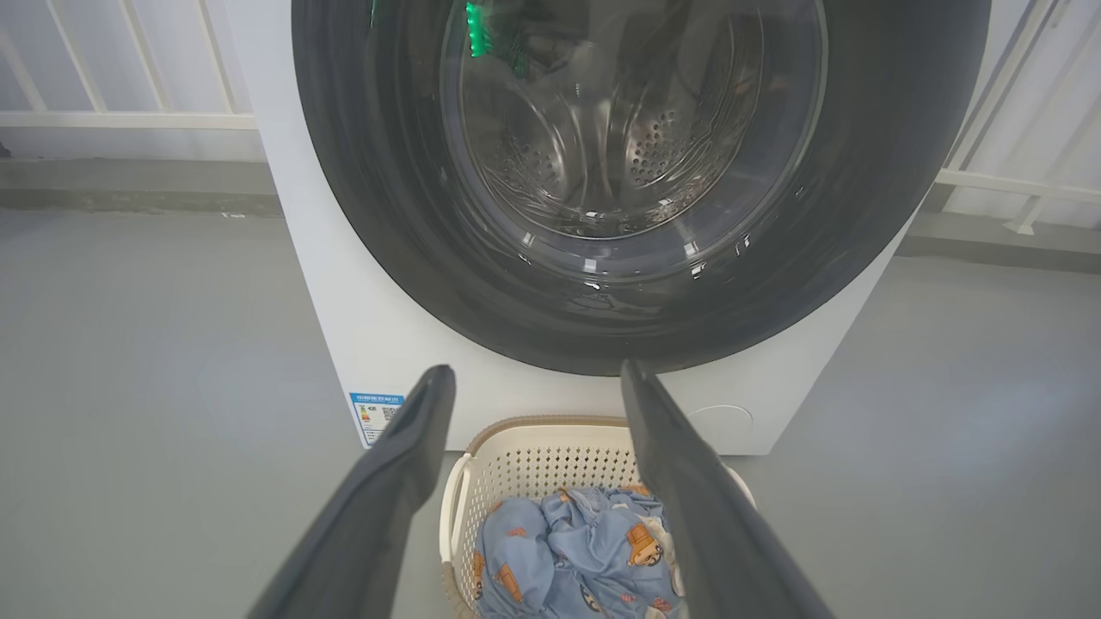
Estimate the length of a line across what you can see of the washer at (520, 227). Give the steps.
True span ≈ 51.3 cm
Opposite edges: (288, 227), (904, 227)
Span in pixels = 904 − 288 = 616 px
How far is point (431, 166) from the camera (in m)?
0.35
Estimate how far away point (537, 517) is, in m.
0.47
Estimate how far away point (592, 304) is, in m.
0.40
